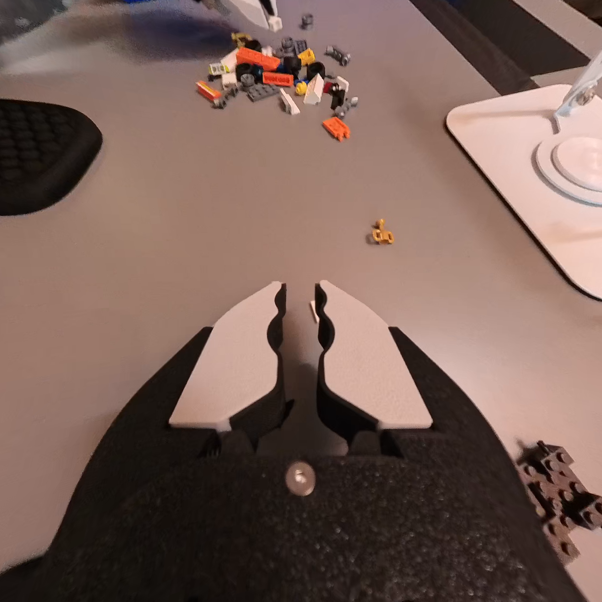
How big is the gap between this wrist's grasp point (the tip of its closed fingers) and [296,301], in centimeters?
4.0

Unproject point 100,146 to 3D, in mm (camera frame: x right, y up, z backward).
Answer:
(-196, 152, -248)

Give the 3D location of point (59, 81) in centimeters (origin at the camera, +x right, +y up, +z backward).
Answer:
(-27.9, 25.4, -29.2)

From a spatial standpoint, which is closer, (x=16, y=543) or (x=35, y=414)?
(x=16, y=543)

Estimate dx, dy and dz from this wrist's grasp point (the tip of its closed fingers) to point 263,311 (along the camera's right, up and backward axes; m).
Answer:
(-0.015, -0.013, 0.041)

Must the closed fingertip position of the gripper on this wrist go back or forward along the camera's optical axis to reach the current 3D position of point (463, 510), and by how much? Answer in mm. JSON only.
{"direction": "back", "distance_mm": 99}

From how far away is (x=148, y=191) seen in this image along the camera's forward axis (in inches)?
8.87

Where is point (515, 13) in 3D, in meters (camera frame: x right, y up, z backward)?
(0.288, 0.387, -0.340)

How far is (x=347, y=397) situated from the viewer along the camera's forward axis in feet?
0.227

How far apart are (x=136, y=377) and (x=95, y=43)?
43.9 cm

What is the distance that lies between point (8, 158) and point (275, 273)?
252 millimetres

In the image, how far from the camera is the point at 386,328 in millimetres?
94

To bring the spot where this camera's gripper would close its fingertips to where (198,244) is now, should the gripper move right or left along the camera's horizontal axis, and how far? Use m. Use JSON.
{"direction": "left", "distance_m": 0.083}

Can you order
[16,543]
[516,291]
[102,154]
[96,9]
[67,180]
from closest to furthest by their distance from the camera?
[16,543] < [516,291] < [67,180] < [102,154] < [96,9]

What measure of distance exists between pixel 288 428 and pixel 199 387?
0.096 m

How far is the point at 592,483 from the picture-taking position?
138 millimetres

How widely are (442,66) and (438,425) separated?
0.405m

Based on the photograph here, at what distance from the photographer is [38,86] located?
289 millimetres

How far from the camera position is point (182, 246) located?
0.202m

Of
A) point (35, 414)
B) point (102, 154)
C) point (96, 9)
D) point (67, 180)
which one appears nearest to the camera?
point (35, 414)

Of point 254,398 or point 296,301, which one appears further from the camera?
point 296,301

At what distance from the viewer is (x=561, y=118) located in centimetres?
24.3

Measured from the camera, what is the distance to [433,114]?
0.857ft

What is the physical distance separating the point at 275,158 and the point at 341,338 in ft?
0.704

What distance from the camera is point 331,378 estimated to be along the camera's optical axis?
0.245 ft

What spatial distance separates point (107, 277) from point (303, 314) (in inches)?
6.01

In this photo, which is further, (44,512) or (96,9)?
(96,9)
